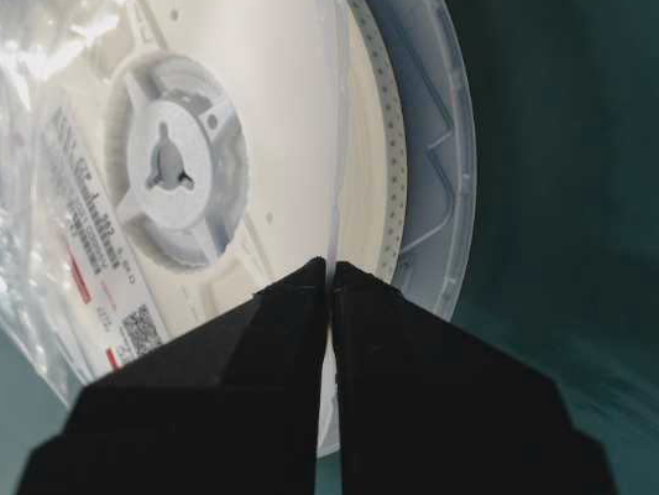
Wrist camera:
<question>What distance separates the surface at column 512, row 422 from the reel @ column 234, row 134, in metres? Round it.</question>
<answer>0.14 m</answer>
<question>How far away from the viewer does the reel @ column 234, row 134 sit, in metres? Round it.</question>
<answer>0.20 m</answer>
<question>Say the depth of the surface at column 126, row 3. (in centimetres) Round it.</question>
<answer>21 cm</answer>
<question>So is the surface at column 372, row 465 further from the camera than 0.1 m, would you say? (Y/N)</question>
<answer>N</answer>
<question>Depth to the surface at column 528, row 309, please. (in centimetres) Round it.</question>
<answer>16 cm</answer>
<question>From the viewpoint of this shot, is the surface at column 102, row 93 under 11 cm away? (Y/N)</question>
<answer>N</answer>
